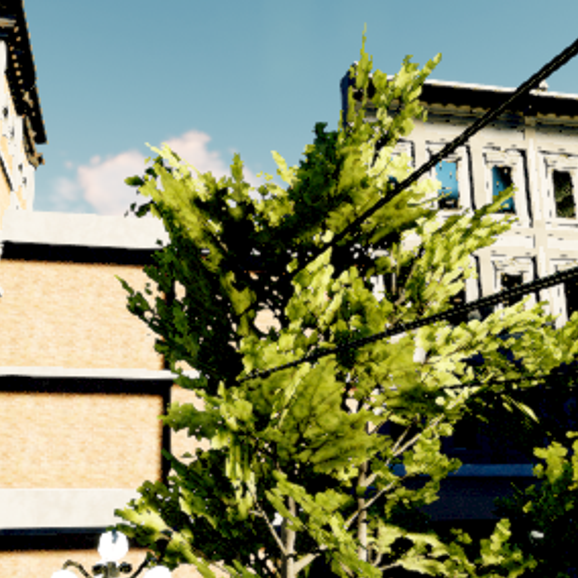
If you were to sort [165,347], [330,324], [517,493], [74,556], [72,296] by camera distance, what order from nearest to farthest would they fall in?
1. [330,324]
2. [165,347]
3. [517,493]
4. [74,556]
5. [72,296]

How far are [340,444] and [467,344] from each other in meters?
1.63

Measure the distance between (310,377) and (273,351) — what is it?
1.27ft

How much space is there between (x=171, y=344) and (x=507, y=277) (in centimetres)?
1299

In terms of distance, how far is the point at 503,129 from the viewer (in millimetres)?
18441

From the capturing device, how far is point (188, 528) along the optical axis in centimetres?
661

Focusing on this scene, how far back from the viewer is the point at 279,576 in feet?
22.3

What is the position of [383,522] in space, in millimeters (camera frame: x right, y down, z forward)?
(1128, 2889, 8290)

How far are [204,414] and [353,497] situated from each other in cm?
217

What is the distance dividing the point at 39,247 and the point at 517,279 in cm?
1205

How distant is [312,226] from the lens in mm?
6658

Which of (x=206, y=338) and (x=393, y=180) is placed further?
(x=393, y=180)

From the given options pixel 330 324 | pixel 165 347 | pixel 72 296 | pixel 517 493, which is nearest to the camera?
pixel 330 324

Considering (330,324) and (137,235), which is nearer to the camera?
(330,324)

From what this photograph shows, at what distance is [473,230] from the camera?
7795mm

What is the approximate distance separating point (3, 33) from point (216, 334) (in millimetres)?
8462

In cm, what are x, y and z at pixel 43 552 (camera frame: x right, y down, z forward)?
(-484, 518, 1234)

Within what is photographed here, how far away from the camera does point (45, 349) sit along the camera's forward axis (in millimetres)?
13102

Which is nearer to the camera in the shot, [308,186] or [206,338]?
[308,186]

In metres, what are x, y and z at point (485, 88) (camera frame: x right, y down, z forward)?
(5.04, -5.26, 17.77)

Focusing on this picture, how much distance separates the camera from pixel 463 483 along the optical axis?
51.5 feet

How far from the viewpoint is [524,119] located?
18.6 metres

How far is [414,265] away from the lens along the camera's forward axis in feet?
23.9
